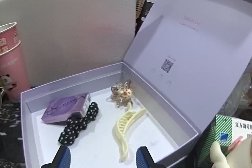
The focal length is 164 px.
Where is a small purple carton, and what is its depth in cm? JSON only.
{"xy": [64, 108], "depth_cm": 28.2}
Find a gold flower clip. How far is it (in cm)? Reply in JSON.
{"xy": [122, 92], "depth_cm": 31.0}
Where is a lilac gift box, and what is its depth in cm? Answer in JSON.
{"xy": [70, 79], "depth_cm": 31.7}
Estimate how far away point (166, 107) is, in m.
0.245
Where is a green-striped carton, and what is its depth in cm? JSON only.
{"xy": [229, 135], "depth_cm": 15.9}
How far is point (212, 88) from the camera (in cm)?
17.9
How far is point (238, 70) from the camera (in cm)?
14.8
